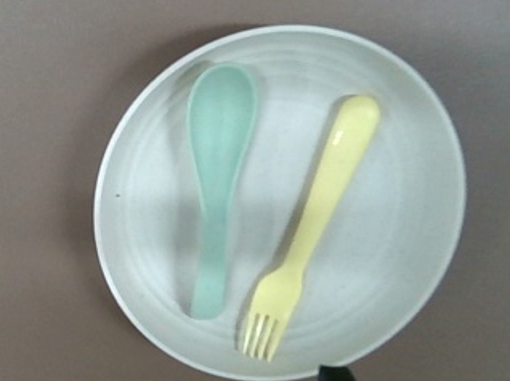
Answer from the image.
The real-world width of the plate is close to 8 inches.
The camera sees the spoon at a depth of 12 inches.
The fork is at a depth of 14 inches.
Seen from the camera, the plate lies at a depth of 14 inches.
